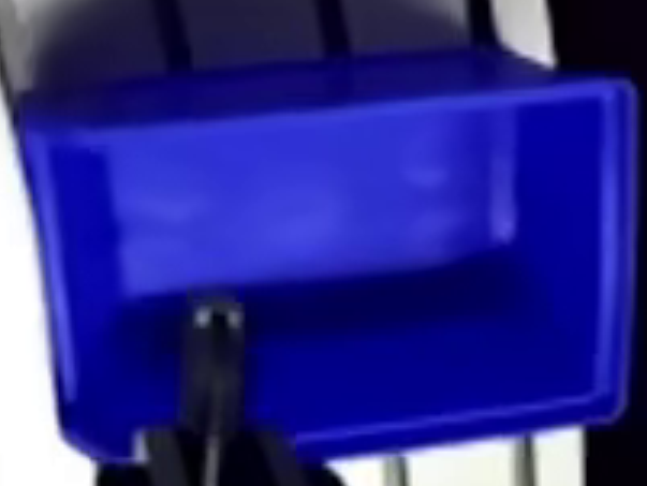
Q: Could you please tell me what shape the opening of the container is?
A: The opening is roughly rectangular.
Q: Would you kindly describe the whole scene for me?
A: An empty-looking blue plastic bin fills most of the view, with its open side facing the camera. A dark gripper reaches in from the bottom edge, left of centre. Behind the bin there are pale areas with dark stripes, and the right edge of the view is mostly black.
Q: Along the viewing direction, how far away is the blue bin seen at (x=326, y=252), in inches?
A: 16.0
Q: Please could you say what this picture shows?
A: The picture shows a close, slightly blurry view of a blue plastic bin with a dark gripper in front of it.
